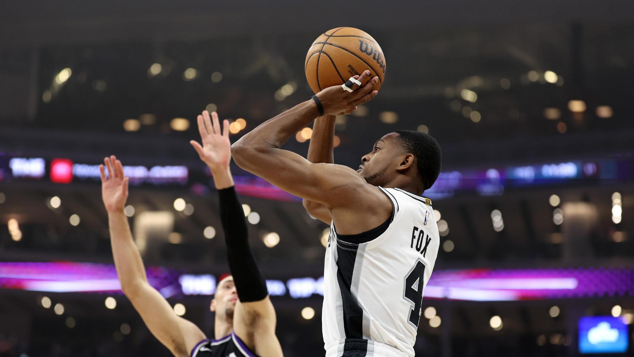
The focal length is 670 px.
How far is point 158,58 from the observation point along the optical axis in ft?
90.6

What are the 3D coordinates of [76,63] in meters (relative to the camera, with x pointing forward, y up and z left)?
(27.48, 4.69, 9.81)

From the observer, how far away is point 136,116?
26.4 m

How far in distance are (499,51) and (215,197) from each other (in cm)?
1221

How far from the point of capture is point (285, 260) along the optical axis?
24344 millimetres

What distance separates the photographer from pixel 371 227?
2.85m

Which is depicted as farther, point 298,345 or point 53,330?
point 53,330

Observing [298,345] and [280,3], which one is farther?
[298,345]

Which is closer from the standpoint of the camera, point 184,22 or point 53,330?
point 184,22

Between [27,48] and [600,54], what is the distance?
22113mm

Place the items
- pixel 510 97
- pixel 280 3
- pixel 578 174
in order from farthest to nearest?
pixel 510 97 > pixel 578 174 > pixel 280 3

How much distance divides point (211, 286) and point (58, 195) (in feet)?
22.7

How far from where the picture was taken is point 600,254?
70.8 feet

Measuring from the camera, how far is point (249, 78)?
2738 cm

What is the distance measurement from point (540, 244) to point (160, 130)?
47.8 ft

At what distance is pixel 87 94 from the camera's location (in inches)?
1080

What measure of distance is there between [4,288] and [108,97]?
8.66m

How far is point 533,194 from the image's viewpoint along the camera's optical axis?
23.4 meters

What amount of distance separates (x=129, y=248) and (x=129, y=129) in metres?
22.1

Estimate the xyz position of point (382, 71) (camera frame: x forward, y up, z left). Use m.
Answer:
(3.45, 0.55, -0.34)

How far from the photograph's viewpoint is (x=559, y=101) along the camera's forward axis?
2500cm

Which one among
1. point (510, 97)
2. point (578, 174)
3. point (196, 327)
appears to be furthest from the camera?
point (510, 97)

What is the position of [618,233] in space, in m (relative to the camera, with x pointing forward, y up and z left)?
(24.50, -1.98, -10.95)
